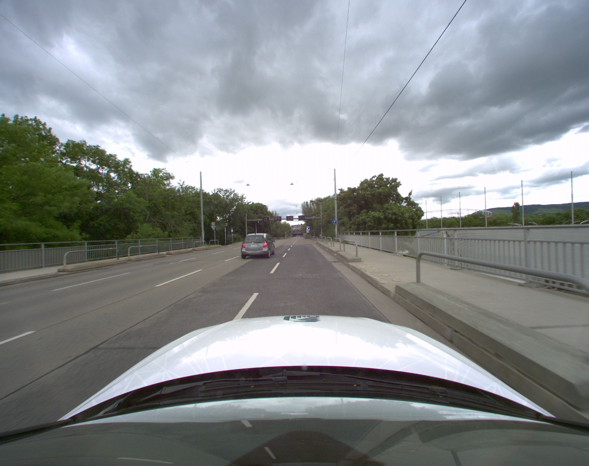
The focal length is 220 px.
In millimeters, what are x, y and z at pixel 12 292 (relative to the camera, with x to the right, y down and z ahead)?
(-8670, 1828, 6679)

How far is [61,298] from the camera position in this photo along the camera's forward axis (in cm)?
577

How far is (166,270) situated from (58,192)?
35.9 feet

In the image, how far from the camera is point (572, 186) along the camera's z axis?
91.3 feet

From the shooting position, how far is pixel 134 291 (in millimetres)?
5972

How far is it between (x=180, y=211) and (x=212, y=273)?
90.1 ft

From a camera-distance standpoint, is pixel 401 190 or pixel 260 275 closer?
pixel 260 275

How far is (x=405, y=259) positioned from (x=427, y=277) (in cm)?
399

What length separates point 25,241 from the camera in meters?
12.2

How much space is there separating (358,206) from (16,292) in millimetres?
28951

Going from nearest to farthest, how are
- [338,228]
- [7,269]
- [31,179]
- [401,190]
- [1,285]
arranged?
[1,285], [7,269], [31,179], [401,190], [338,228]

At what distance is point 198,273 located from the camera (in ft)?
28.7

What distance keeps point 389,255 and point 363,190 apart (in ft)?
45.0

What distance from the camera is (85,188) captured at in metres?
15.0

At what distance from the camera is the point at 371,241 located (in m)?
15.8

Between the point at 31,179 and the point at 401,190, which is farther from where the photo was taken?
the point at 401,190

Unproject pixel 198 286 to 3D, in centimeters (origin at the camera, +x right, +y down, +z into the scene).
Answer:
(-292, 158, 644)

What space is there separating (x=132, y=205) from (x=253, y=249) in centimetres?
1850

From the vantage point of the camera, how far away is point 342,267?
9323 mm

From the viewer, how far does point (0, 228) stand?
36.0 feet

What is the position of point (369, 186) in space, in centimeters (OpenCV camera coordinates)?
(787, -493, 2452)

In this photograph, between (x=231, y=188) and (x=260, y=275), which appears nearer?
(x=260, y=275)

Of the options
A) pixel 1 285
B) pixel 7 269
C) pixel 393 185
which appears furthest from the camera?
pixel 393 185
